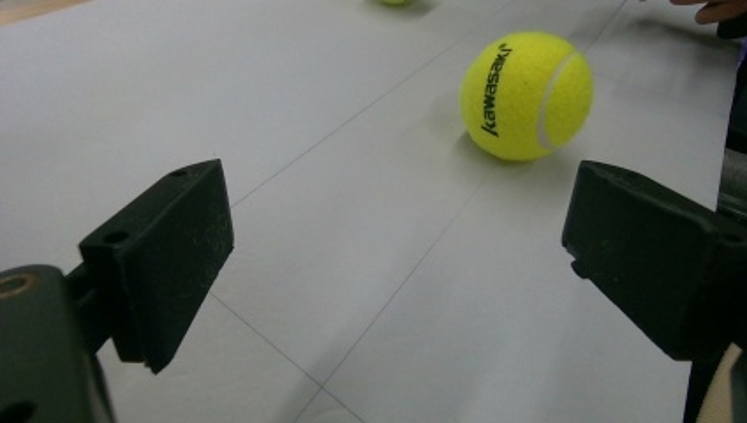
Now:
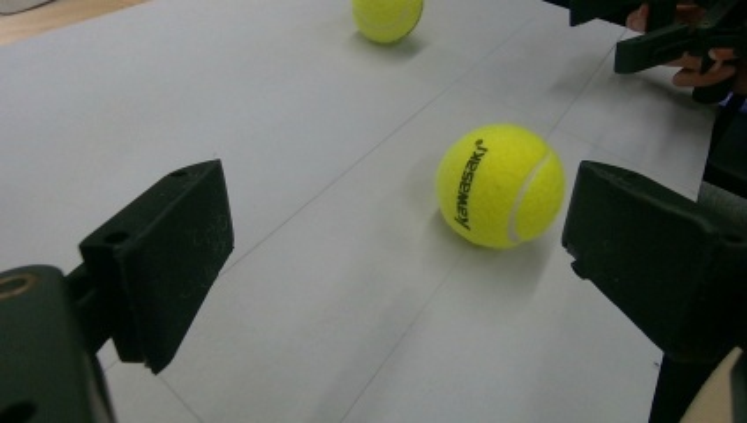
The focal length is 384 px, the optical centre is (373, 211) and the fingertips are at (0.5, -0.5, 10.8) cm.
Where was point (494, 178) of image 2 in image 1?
[521, 74]
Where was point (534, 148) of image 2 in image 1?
[560, 45]
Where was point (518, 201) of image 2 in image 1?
[547, 96]
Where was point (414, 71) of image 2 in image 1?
[427, 26]
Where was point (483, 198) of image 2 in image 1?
[511, 96]
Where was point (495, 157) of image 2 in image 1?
[521, 55]
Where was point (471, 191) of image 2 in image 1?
[497, 91]
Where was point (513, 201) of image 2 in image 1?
[542, 96]
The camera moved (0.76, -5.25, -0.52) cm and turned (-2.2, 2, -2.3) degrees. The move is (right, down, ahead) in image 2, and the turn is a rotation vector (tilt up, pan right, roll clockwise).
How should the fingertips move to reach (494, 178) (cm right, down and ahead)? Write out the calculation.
Match in image 1: (521, 74)
Lens distortion: small
Without the rotation = (521, 74) rotated by (2.2, -2, 2.3) degrees = (513, 65)
Shift in y = 65 - 178 = -113 px
Pixels from centre = 65 - 211 = -146 px
Depth = (focal length · move down - pixels from centre · move ahead) / shift = (384 · (-5.25) - (-146) · (-0.52)) / (-113) = (-2016 - 75.92) / (-113) = -2091.92 / (-113) = 18.5 cm
Right of the camera = (x - centre x) · depth / focal length = (494 - 373) · 18.5 / 384 = 5.8 cm
Down from the camera = (y - centre y) · depth / focal length = (178 - 211) · 18.5 / 384 = -1.6 cm
From the fingertips = (right, down, depth) - fingertips = (5.8, -1.6, 18.5) - (0.5, -0.5, 10.8) = (5.3, -1.1, 7.7) cm
Would closing now pinch that exact spot? no
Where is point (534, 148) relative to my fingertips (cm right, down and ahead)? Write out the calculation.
Match in image 1: (560, 45)
Lens distortion: small
Without the rotation = (560, 45) rotated by (2.2, -2, 2.3) degrees = (553, 38)
Shift in y = 38 - 148 = -110 px
Pixels from centre = 38 - 211 = -173 px
Depth = (focal length · move down - pixels from centre · move ahead) / shift = (384 · (-5.25) - (-173) · (-0.52)) / (-110) = (-2016 - 89.96) / (-110) = -2105.96 / (-110) = 19.1 cm
Right of the camera = (x - centre x) · depth / focal length = (534 - 373) · 19.1 / 384 = 8.0 cm
Down from the camera = (y - centre y) · depth / focal length = (148 - 211) · 19.1 / 384 = -3.1 cm
From the fingertips = (right, down, depth) - fingertips = (8.0, -3.1, 19.1) - (0.5, -0.5, 10.8) = (7.5, -2.6, 8.3) cm
Would closing now pinch that exact spot? no
